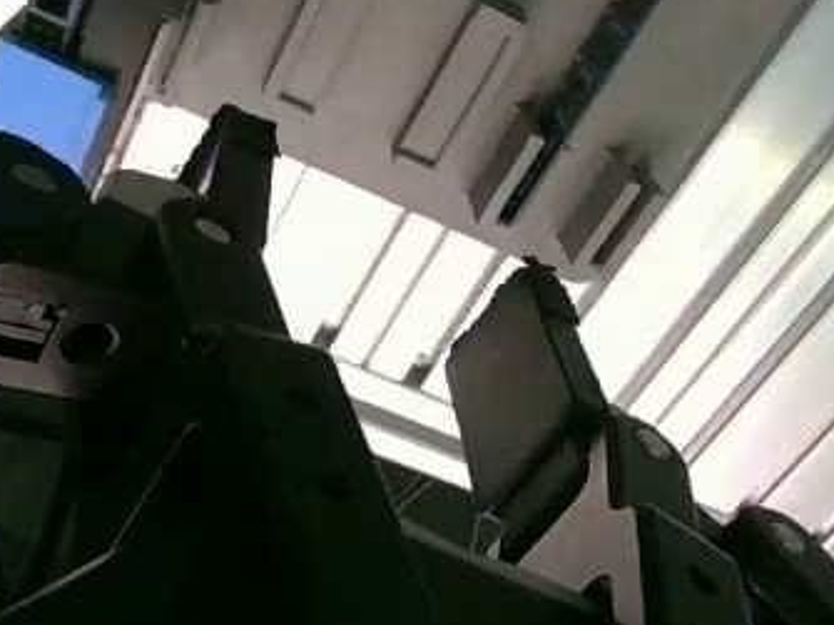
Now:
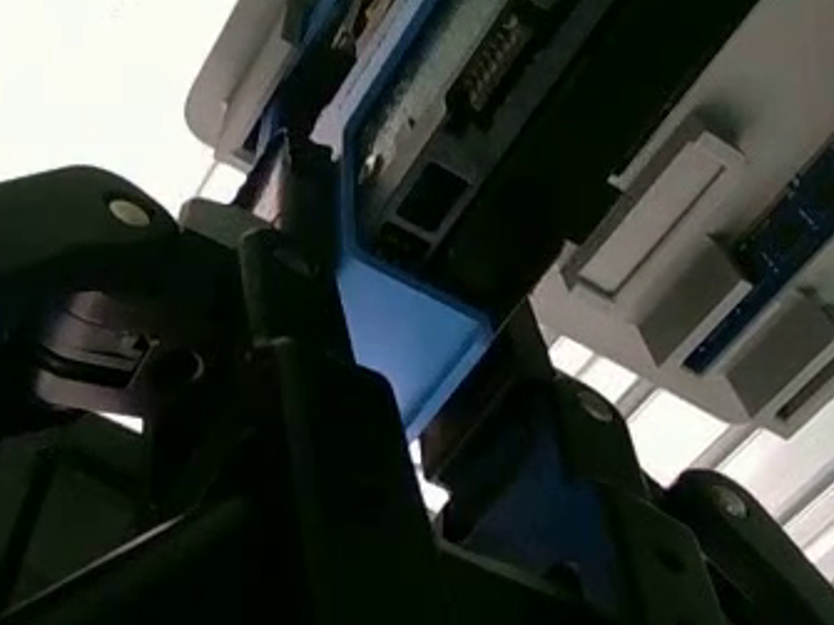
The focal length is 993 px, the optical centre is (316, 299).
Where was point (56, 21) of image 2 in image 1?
out of view
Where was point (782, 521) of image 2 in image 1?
[648, 376]
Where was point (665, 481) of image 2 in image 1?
hidden
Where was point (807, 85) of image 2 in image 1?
out of view
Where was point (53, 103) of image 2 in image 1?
out of view
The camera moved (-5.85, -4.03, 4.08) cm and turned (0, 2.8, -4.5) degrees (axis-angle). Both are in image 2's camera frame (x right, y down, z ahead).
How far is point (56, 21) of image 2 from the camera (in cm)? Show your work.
Same point in image 1: out of view, so can't triangulate
Depth by eye ≈ 26.2 cm
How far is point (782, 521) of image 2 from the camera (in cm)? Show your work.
Same point in image 1: (648, 376)
Lens distortion: small
Corrected for the turn = (648, 376) rotated by (0, -2.8, 4.5) degrees = (588, 398)
Disparity in x = 588 - 782 = -194 px
Pixels from centre = 588 - 316 = 272 px
Depth = (focal length · move right - pixels from centre · move ahead) / disparity = (993 · (-5.85) - 272 · 4.08) / (-194) = (-5809.05 - 1109.76) / (-194) = -6918.81 / (-194) = 35.7 cm
